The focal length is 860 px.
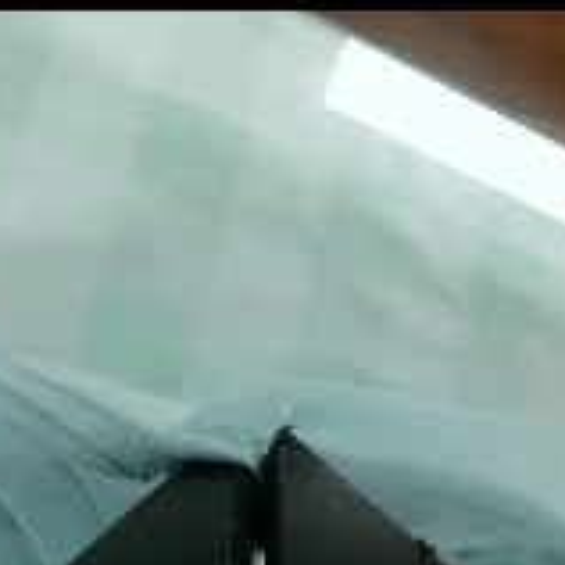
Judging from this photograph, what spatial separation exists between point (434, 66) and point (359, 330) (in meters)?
0.125

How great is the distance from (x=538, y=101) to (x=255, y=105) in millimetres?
147

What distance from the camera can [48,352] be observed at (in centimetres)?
28.0

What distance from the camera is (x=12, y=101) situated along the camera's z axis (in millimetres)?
289

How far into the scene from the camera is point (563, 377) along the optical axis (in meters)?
0.382

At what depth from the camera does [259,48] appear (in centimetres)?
33.7

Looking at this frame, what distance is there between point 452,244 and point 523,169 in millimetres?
57

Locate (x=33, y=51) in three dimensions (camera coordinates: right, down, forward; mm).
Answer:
(-85, -79, 295)

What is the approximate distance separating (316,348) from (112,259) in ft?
0.278

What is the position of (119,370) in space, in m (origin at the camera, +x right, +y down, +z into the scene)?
(-0.055, 0.030, 0.291)

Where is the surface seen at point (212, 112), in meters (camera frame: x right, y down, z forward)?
(-0.026, -0.063, 0.323)

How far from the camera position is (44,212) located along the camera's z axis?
0.942 ft

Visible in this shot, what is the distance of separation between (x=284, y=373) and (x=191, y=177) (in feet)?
0.262

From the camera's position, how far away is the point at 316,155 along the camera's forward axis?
0.341 meters

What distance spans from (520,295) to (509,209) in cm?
3.8

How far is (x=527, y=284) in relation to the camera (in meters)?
0.380

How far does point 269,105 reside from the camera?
0.335 metres

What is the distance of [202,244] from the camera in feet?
1.022
